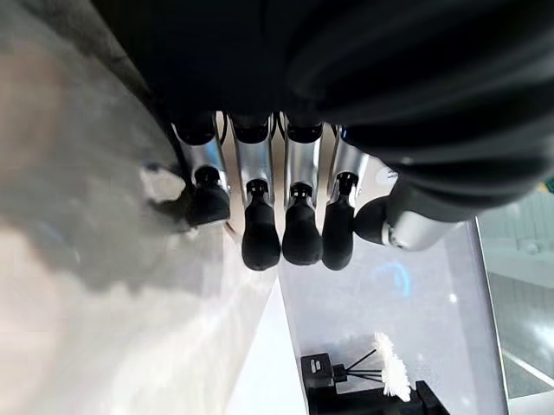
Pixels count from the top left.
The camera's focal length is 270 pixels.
> Need depth of the spot at pixel <132, 130> from the camera. Round it.
approx. 4 inches
> Give an estimate of the distance between the spot at pixel <72, 394> and the spot at pixel <259, 118>. Round it.
approx. 4 inches
> Along the viewing direction, how far away is the spot at pixel <120, 164>? Round it.
approx. 3 inches
> Would the spot at pixel <59, 100> be farther from the viewpoint than the spot at pixel <299, 147>? Write 1 for yes and 0 for no.
0
> How far is the spot at pixel <59, 100> to the spot at pixel <132, 130>? Round it.
approx. 1 inch
> How far into the scene is the spot at pixel <72, 394>, counting from the camera? Round it.
approx. 3 inches
> Which of the spot at pixel <259, 118> and the spot at pixel <41, 354> is at the greater distance from the camera?
the spot at pixel <259, 118>
